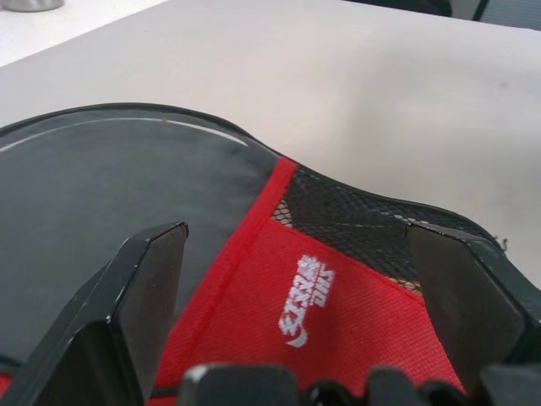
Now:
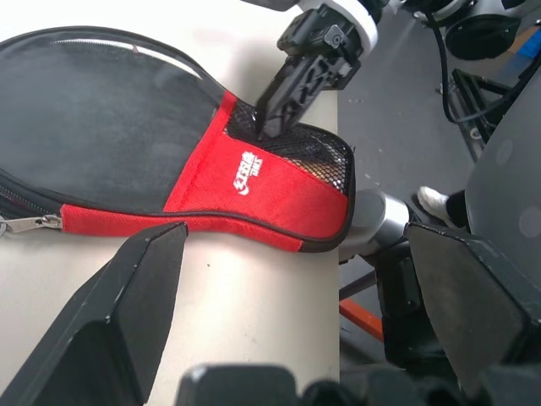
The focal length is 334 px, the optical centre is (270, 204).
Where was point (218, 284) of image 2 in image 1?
out of view
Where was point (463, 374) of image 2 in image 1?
on the gripper
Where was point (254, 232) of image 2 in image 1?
out of view
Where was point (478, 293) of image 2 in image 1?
on the gripper
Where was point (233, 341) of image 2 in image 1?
out of view
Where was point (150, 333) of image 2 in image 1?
on the gripper
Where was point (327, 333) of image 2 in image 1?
out of view
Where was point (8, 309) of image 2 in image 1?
out of view
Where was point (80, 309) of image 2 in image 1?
on the gripper
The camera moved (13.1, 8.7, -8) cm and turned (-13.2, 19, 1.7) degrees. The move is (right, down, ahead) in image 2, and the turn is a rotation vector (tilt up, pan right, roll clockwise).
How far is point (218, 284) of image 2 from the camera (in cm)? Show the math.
Same point in image 1: out of view, so can't triangulate
Depth: about 20.8 cm
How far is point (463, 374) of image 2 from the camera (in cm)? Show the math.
Same point in image 1: it moves with the camera, so can't triangulate
Depth: about 7.6 cm
